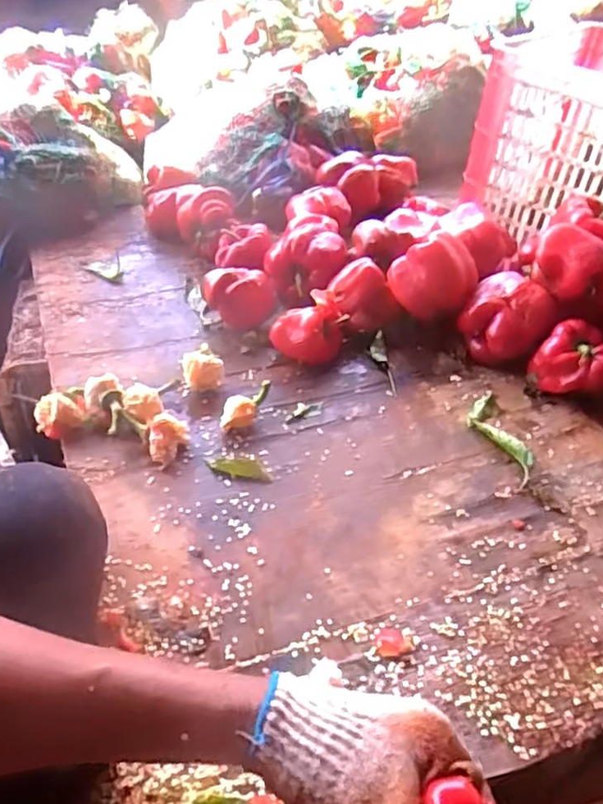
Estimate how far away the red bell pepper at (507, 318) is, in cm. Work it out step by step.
Opposite edges: (537, 282), (473, 360)
Real size ≈ 12.7 cm
Size in the image = √((537 - 473)² + (360 - 282)²) = 101 px
Focal length ≈ 650 px
Distance from the camera = focal length × real size / size in the image = 650 × 12.7 / 101 = 81.7 cm
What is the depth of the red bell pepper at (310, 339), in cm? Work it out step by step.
Opposite edges: (268, 336), (343, 336)
Real size ≈ 9.2 cm
Size in the image = 343 - 268 = 75 px
Distance from the camera = focal length × real size / size in the image = 650 × 9.2 / 75 = 79.7 cm
